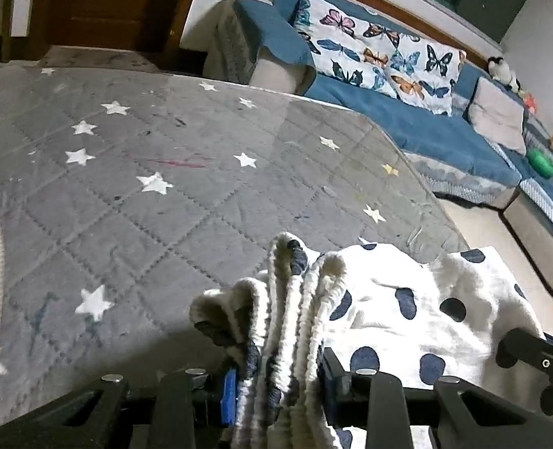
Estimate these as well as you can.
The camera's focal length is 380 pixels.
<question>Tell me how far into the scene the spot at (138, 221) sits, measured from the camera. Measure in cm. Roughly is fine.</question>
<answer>~26 centimetres</answer>
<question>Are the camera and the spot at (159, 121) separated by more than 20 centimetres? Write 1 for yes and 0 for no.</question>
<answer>1</answer>
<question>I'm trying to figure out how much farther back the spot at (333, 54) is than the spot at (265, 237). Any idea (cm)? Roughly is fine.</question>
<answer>~145 centimetres</answer>
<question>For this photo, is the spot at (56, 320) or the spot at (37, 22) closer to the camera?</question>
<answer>the spot at (56, 320)</answer>
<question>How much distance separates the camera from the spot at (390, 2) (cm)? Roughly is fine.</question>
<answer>~219 centimetres</answer>
